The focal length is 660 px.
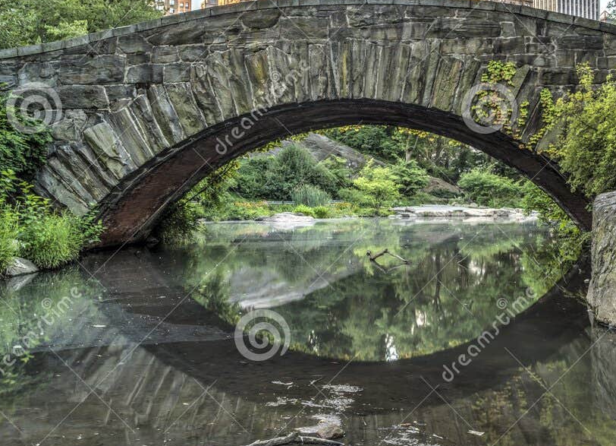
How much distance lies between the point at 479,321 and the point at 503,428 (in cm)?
297

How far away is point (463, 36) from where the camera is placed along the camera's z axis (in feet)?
28.4

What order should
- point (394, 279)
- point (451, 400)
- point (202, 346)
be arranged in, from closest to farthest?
point (451, 400)
point (202, 346)
point (394, 279)

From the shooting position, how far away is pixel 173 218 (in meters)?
15.5

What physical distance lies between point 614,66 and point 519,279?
3.12 metres

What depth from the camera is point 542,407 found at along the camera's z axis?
323 centimetres

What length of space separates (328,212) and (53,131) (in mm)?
18331

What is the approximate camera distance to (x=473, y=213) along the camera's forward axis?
1181 inches

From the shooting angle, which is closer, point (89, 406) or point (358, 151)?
point (89, 406)

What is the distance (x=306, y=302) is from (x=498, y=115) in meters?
3.84

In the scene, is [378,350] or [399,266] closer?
[378,350]

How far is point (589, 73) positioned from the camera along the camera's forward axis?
27.3 ft

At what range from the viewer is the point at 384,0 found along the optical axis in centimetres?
875

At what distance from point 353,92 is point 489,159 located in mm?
32214

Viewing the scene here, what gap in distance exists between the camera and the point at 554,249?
41.8 feet

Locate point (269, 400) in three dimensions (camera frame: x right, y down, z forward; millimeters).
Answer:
(-191, 929, 3476)

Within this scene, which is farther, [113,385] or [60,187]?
[60,187]

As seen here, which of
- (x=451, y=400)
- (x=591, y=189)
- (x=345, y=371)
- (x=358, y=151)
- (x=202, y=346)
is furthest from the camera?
(x=358, y=151)

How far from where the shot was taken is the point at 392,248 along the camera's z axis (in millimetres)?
13845

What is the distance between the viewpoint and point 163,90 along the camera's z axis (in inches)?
376

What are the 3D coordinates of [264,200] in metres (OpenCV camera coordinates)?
(-1.86, -0.97, 29.99)

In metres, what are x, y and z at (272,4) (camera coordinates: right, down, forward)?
(-0.44, -2.91, 9.00)

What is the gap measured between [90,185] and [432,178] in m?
29.9
